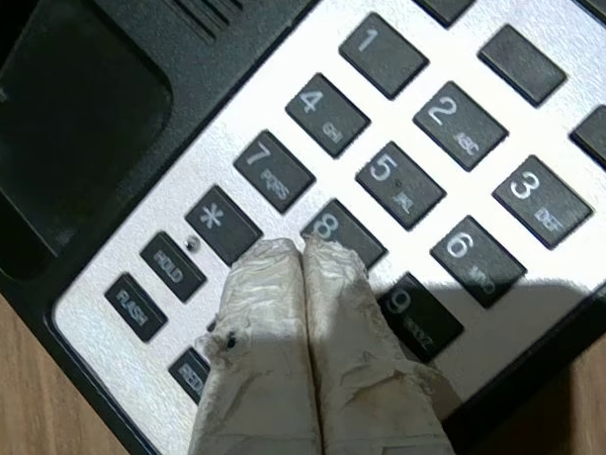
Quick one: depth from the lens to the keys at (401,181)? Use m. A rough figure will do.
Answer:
Around 0.12 m
